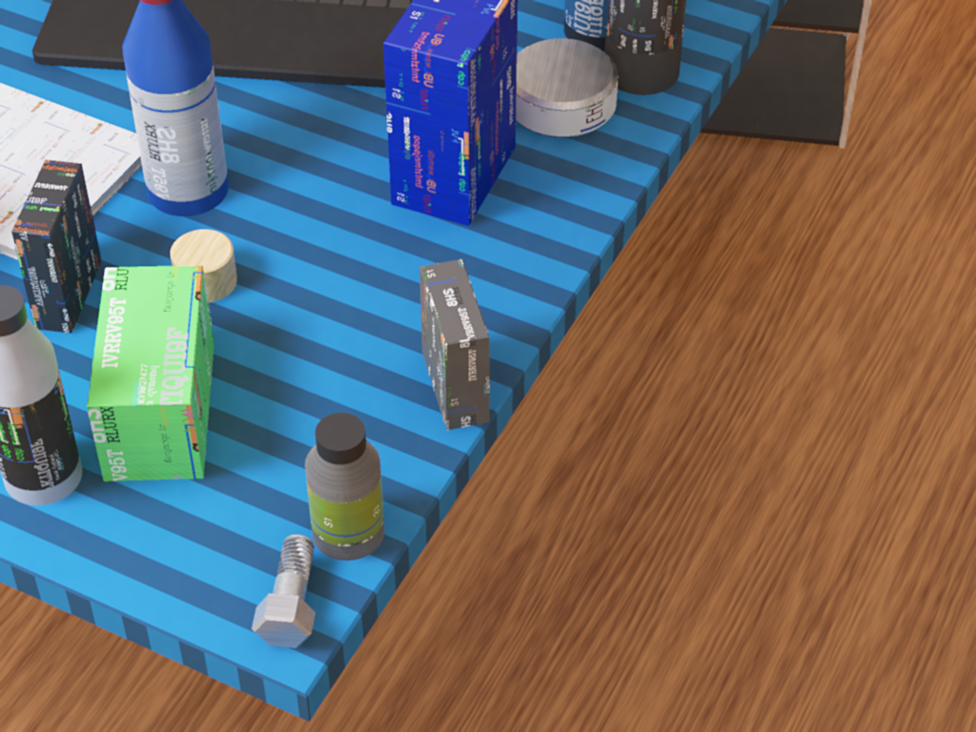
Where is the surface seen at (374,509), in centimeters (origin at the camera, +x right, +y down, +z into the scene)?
(-7.0, 8.8, 119.5)

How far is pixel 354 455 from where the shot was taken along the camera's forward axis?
115.9 centimetres

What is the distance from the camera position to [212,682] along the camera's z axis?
219.6 cm

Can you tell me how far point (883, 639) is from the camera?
2237mm

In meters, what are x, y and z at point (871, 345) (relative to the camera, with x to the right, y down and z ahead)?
(0.502, -0.027, 2.549)

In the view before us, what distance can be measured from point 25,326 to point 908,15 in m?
2.145

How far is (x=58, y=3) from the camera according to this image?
158.3 centimetres

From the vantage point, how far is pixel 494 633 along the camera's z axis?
7.355 feet

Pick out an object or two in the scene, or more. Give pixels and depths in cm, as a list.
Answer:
- bottle [344, 489]: 116.8 cm
- cylinder [208, 256]: 135.5 cm

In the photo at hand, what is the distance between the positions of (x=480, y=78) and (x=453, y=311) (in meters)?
0.193

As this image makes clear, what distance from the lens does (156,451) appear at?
1240 millimetres

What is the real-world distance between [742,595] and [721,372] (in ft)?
1.157

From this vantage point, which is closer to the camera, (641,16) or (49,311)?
(49,311)

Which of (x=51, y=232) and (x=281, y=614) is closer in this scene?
(x=281, y=614)

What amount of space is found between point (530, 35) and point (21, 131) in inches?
16.13

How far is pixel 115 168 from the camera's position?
4.758ft

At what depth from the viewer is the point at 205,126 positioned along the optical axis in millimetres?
1380
